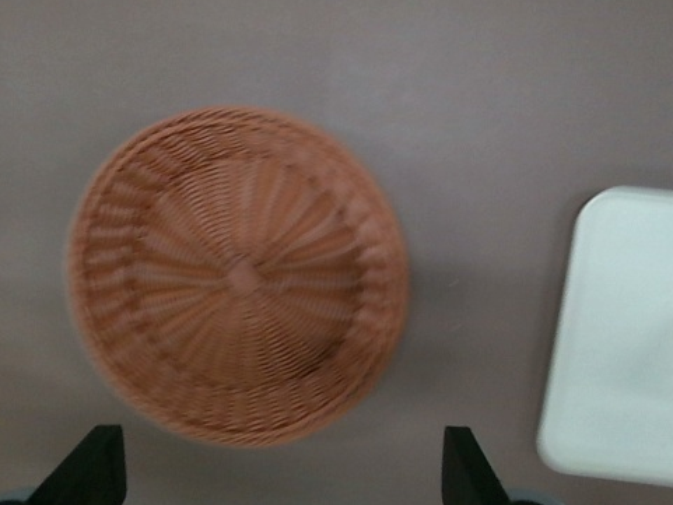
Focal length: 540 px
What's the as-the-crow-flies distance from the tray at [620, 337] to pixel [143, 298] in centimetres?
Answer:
44.3
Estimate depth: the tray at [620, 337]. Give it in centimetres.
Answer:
49.5
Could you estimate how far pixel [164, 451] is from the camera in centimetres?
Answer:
54.6
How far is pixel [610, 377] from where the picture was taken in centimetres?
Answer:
50.1
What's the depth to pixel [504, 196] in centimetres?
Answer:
48.7
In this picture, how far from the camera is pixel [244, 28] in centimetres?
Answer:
48.1
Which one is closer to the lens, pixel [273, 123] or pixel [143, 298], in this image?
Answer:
pixel [273, 123]
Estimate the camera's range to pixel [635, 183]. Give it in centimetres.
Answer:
47.7
